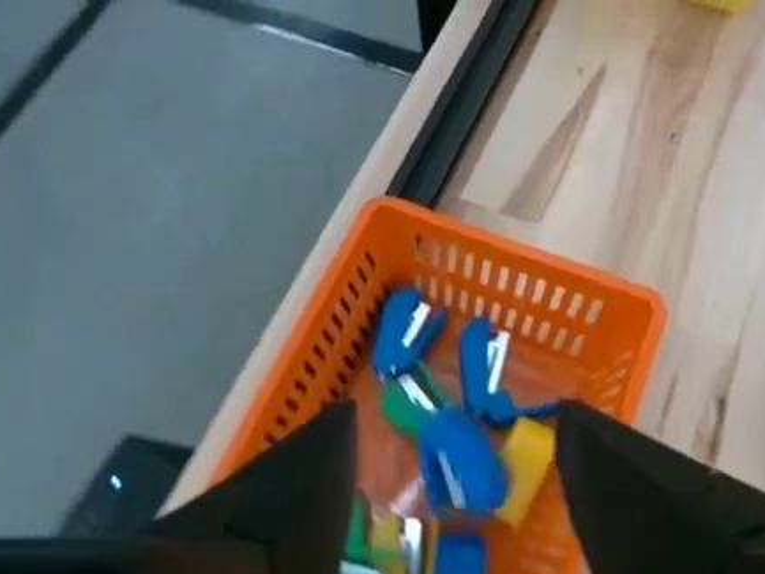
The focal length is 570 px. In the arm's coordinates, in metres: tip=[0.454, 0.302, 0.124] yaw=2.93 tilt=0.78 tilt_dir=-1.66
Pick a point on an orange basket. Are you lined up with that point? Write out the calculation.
Orange basket: pixel (578, 317)
Spot straight below the gripper: (473, 492)
Gap right in the picture ≈ 0.043 m
Gap up in the picture ≈ 0.063 m
Picture right, in the arm's axes = (cos(yaw), sin(yaw)) = (cos(2.93), sin(2.93)) = (-0.978, 0.210)
Picture up, in the arm's axes = (-sin(yaw), cos(yaw)) = (-0.210, -0.978)
Move = gap right · picture right + gap up · picture up = 0.043 · (-0.978, 0.210) + 0.063 · (-0.210, -0.978) = (-0.055, -0.053) m
Target = tip + move = (0.454, 0.302) + (-0.055, -0.053) = (0.399, 0.249) m
Length of the move = √((-0.055)² + (-0.053)²) = 0.076 m
Lined up (within 0.02 m)? 0.076 ≥ 0.02, so no
